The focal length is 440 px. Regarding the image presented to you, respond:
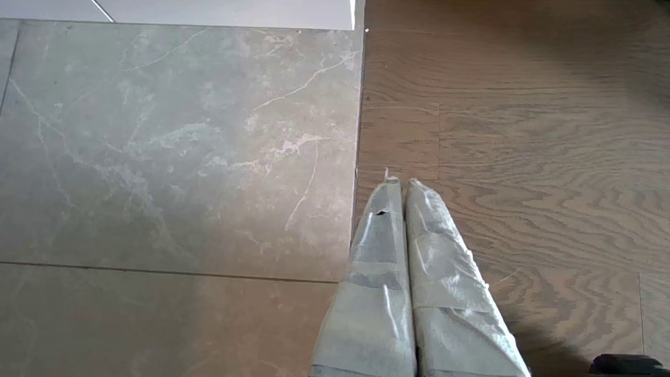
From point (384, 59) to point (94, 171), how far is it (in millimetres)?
519

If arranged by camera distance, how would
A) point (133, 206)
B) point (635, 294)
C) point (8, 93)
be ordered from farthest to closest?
point (8, 93)
point (133, 206)
point (635, 294)

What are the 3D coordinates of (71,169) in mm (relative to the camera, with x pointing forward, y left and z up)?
(749, 435, 30)

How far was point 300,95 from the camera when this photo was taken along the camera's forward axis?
75.4 centimetres

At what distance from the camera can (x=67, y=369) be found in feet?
2.190

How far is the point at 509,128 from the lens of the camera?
0.707 meters

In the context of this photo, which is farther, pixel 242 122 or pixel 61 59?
pixel 61 59

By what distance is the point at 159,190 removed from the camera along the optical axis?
2.374 ft

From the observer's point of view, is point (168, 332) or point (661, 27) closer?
point (168, 332)

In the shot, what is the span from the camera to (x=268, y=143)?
735mm

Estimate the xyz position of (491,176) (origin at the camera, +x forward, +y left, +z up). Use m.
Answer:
(0.689, -0.253, 0.019)

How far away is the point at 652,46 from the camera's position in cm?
72.1

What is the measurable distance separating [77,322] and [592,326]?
0.788 metres

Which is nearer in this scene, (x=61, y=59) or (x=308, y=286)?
(x=308, y=286)

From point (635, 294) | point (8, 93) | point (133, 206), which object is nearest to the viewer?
point (635, 294)

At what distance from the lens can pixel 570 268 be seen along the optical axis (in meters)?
0.642

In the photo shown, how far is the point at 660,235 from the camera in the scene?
641 millimetres

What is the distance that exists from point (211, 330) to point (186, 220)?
0.582 ft

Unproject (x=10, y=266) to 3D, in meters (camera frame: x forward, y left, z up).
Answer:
(0.721, 0.521, -0.126)

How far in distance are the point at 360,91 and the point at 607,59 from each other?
16.63 inches

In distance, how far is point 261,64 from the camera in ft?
2.542

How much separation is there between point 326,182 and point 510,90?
34.5 centimetres

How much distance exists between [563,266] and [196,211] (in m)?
0.584
